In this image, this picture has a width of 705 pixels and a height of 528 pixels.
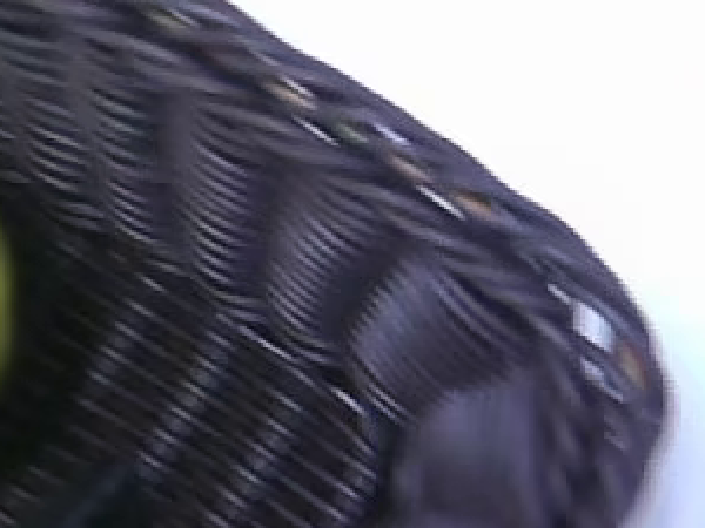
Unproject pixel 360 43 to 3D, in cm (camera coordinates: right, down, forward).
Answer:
(0.2, -5.0, 26.5)

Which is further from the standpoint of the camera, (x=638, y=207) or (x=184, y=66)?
(x=638, y=207)

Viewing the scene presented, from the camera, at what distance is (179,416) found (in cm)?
24.2

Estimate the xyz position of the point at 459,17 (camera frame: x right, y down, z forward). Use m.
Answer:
(0.024, -0.056, 0.263)

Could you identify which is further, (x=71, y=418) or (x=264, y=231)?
(x=71, y=418)

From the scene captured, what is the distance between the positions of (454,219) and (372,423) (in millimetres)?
77

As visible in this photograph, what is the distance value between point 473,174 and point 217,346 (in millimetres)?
88

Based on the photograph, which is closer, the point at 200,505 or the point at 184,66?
the point at 184,66

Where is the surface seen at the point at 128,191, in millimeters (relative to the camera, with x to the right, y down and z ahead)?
(-42, -14, 227)

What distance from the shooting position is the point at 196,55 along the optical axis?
0.614ft

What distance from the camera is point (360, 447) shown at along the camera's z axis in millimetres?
238

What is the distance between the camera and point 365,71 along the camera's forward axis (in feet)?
0.867

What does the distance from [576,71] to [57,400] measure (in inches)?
5.20

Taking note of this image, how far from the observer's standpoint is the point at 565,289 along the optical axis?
0.170m

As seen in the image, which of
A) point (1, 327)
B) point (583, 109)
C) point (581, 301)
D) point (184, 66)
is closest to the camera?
point (581, 301)

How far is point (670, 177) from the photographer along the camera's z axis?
253mm

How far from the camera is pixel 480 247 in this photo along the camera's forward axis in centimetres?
17.2

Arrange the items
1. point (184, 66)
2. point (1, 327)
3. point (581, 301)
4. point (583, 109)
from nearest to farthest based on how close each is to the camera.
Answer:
point (581, 301) < point (184, 66) < point (1, 327) < point (583, 109)

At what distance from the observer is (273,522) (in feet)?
0.782

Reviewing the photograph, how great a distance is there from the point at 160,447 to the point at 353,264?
69 millimetres

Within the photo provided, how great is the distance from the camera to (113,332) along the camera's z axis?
0.245m

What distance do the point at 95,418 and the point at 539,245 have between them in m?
0.114

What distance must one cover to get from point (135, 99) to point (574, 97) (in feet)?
0.339
